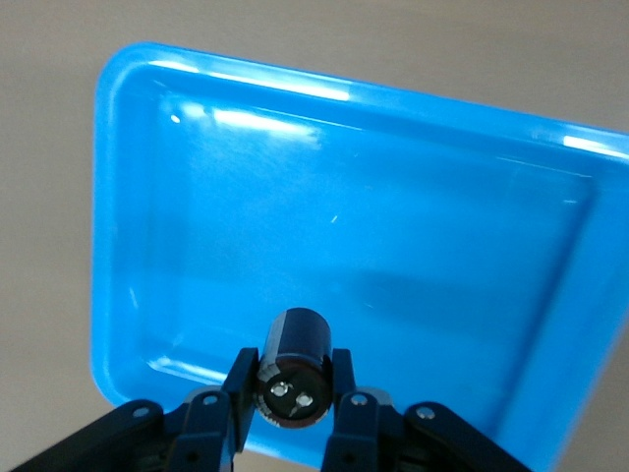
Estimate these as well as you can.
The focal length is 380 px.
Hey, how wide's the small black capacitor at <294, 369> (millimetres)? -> 26 millimetres
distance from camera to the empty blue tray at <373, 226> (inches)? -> 9.9 inches
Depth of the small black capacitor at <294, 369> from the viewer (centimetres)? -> 13.2 centimetres
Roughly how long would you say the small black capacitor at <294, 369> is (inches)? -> 1.9 inches
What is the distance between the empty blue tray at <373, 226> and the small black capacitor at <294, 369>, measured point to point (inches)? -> 5.5 inches
